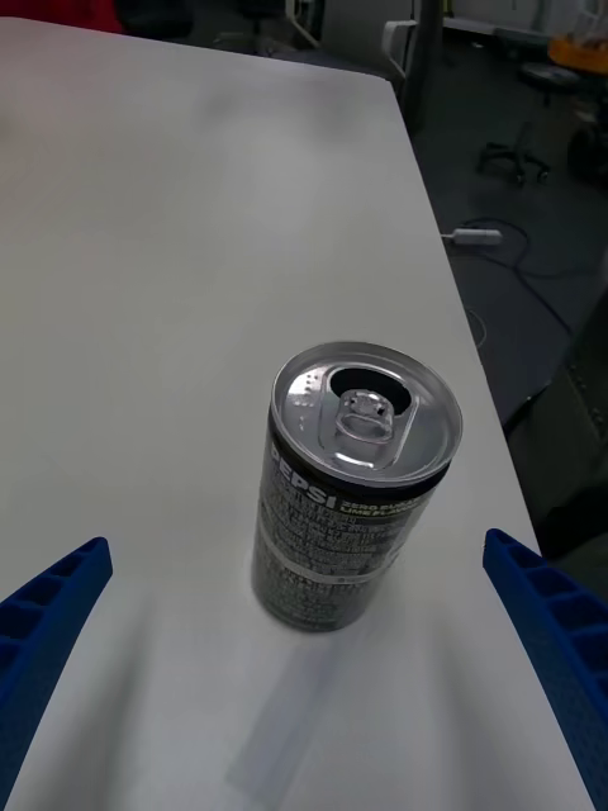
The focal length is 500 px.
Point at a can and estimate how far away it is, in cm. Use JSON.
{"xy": [348, 454], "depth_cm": 12.6}
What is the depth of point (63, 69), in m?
0.615
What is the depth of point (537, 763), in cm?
17.1
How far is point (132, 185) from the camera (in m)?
0.430
